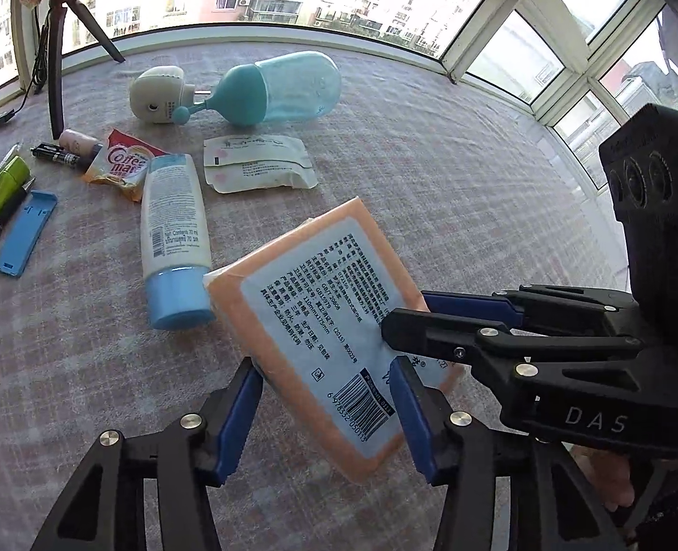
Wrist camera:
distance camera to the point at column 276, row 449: 6.0 inches
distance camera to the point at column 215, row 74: 11.3 inches
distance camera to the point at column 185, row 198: 6.9 inches
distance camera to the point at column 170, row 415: 5.4 inches
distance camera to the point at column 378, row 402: 4.6 inches
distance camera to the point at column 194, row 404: 5.8 inches
